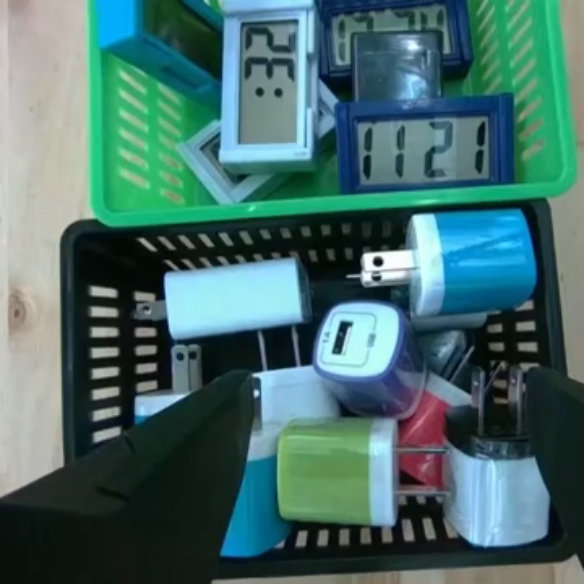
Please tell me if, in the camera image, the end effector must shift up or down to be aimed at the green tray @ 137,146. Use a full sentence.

In this camera frame, the fingers aim at the green tray @ 137,146 once they move up.

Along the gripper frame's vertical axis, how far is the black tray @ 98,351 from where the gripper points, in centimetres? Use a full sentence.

The up/down offset of the black tray @ 98,351 from the tool axis, in the gripper's frame, is 2.3 cm down.

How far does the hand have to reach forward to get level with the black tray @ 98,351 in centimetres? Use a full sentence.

The gripper's remaining advance to be level with the black tray @ 98,351 is 6.4 cm.

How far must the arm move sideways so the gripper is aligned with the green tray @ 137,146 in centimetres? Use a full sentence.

The off-center distance of the green tray @ 137,146 from the gripper centerline is 8.3 cm left.

